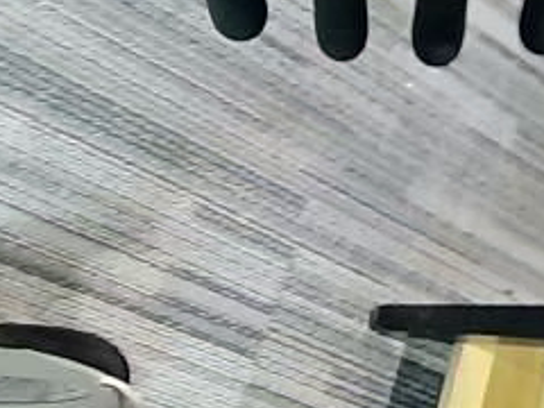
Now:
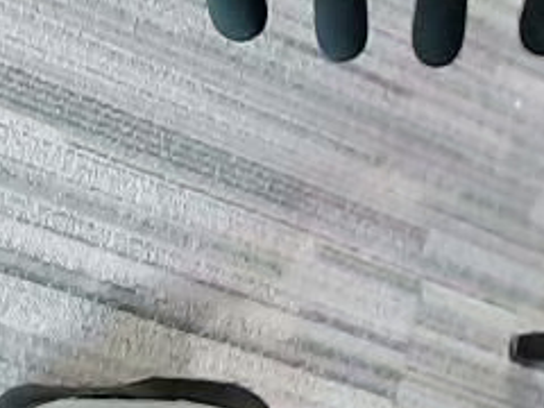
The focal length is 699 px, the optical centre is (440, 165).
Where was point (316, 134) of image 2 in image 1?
[204, 93]
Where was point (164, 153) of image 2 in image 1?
[41, 93]
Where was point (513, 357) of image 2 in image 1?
[372, 325]
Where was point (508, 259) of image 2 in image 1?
[381, 234]
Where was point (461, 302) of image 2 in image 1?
[330, 271]
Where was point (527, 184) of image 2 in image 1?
[408, 163]
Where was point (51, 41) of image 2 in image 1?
out of view
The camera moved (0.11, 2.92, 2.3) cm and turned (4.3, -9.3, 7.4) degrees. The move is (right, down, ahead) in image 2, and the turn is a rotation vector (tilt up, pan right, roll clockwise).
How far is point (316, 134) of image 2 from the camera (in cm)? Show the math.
Match in image 1: (204, 93)
Lens distortion: small
With the camera's turn undone = (204, 93) rotated by (-4.3, 9.3, -7.4) degrees = (322, 170)
Parallax in y = 170 − 134 = 36 px
Pixels from centre = 170 − 165 = 5 px
Depth = (focal length × move down − pixels from centre × move ahead) / parallax = (699 × 2.92 − 5 × 2.3) / 36 = (2041.08 − 11.5) / 36 = 2029.58 / 36 = 56.4 cm
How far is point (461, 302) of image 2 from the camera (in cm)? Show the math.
Match in image 1: (330, 271)
Lens distortion: small
With the camera's turn undone = (330, 271) rotated by (-4.3, 9.3, -7.4) degrees = (461, 330)
Parallax in y = 330 − 302 = 28 px
Pixels from centre = 330 − 165 = 165 px
Depth = (focal length × move down − pixels from centre × move ahead) / parallax = (699 × 2.92 − 165 × 2.3) / 28 = (2041.08 − 379.5) / 28 = 1661.58 / 28 = 59.3 cm
